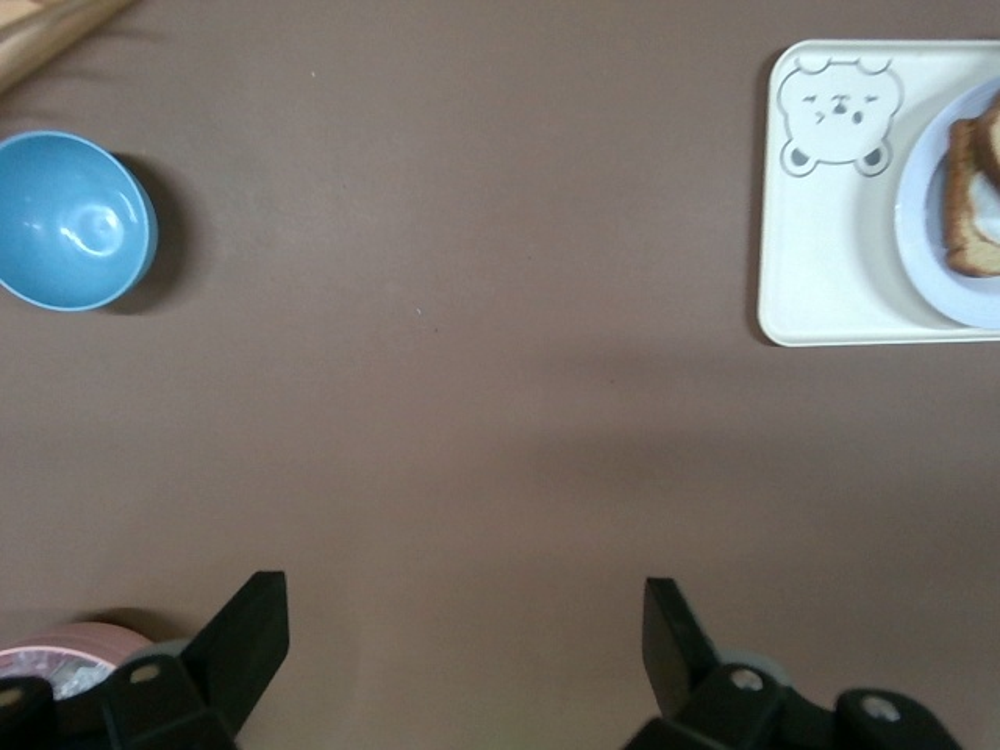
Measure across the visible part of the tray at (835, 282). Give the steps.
Actual size ~ 27.1 cm
Edges: (878, 41), (878, 342)
Apparent size = 342 - 41 = 301 px
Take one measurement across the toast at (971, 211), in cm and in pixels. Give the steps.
Actual size ~ 13.4 cm
Edges: (971, 121), (971, 275)
Apparent size = 275 - 121 = 154 px
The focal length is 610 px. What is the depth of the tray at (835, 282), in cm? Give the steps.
Depth = focal length * actual size / apparent size = 610 * 27.1 / 301 = 54.9 cm
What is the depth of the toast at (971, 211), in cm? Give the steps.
Depth = focal length * actual size / apparent size = 610 * 13.4 / 154 = 53.1 cm
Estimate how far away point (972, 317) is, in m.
0.58
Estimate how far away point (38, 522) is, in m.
0.56
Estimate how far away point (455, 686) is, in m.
0.61
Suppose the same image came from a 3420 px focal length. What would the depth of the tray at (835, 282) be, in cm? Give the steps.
Depth = focal length * actual size / apparent size = 3420 * 27.1 / 301 = 307.9 cm
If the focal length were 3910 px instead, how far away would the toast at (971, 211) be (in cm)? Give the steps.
Depth = focal length * actual size / apparent size = 3910 * 13.4 / 154 = 340.2 cm
